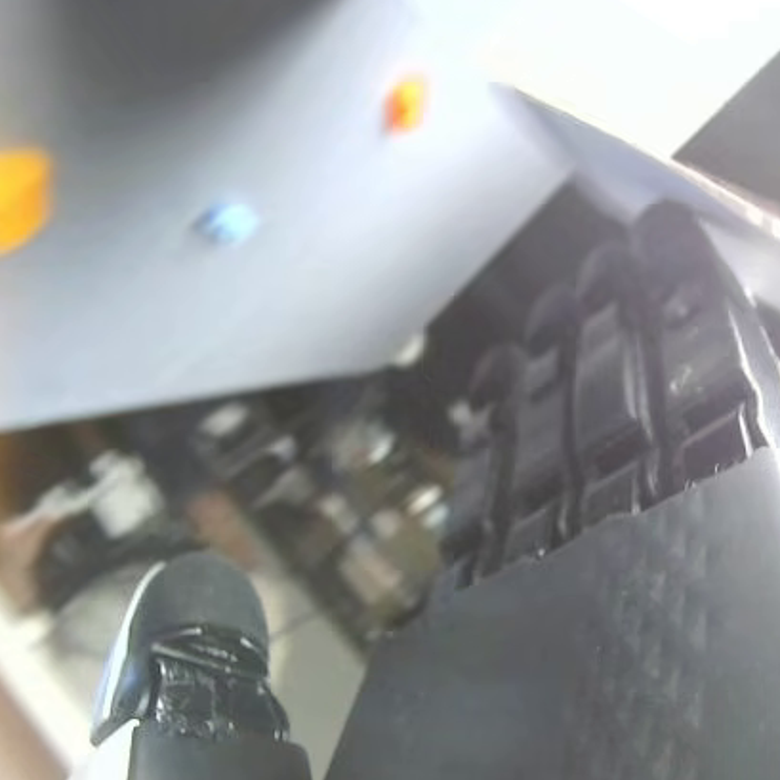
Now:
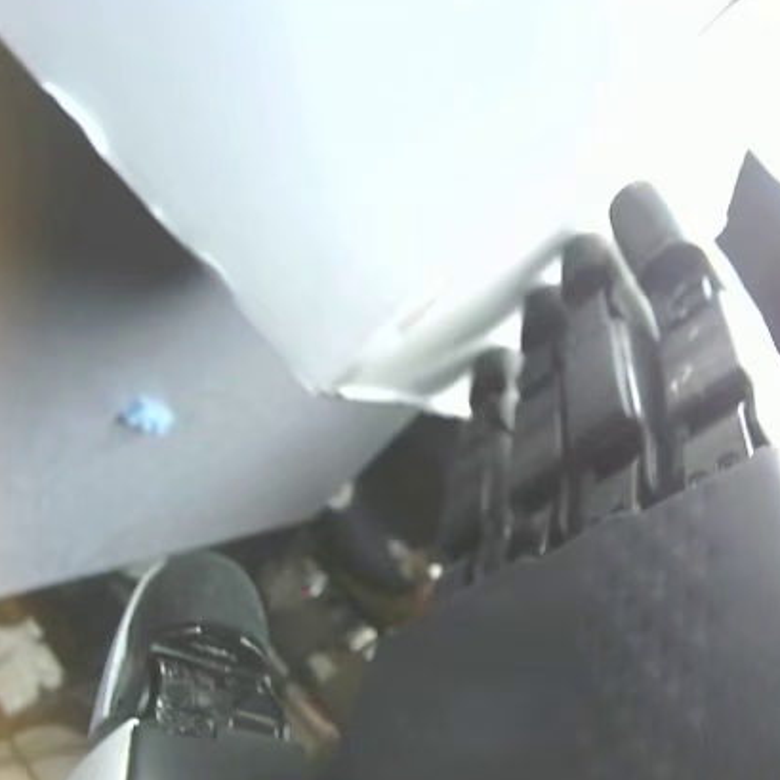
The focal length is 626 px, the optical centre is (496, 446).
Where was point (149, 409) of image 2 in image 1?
[228, 213]
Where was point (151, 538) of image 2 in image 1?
[235, 365]
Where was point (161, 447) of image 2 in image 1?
[241, 259]
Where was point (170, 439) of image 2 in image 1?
[250, 251]
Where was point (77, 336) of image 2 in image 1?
[151, 111]
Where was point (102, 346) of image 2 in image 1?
[177, 127]
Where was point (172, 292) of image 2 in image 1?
[249, 64]
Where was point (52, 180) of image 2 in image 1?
out of view
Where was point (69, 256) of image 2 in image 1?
[139, 0]
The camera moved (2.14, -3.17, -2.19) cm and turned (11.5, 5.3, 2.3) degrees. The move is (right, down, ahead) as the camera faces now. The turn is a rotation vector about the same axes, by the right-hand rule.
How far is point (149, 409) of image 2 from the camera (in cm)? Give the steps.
In image 1: (228, 213)
Lens distortion: small
With the camera's turn undone = (228, 213) rotated by (-11.5, -5.3, -2.3) degrees = (166, 353)
Shift in y = 353 − 409 = -56 px
Pixels from centre = 353 − 446 = -93 px
Depth = (focal length × move down − pixels from centre × move ahead) ÷ shift = (626 × (-3.17) − (-93) × (-2.19)) ÷ (-56) = (-1984.42 − 203.67) ÷ (-56) = -2188.09 ÷ (-56) = 39.1 cm
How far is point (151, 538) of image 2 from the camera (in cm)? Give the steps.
In image 1: (235, 365)
Lens distortion: small
With the camera's turn undone = (235, 365) rotated by (-11.5, -5.3, -2.3) degrees = (165, 503)
Shift in y = 503 − 538 = -35 px
Pixels from centre = 503 − 446 = 57 px
Depth = (focal length × move down − pixels from centre × move ahead) ÷ shift = (626 × (-3.17) − 57 × (-2.19)) ÷ (-35) = (-1984.42 − (-124.83)) ÷ (-35) = -1859.59 ÷ (-35) = 53.1 cm
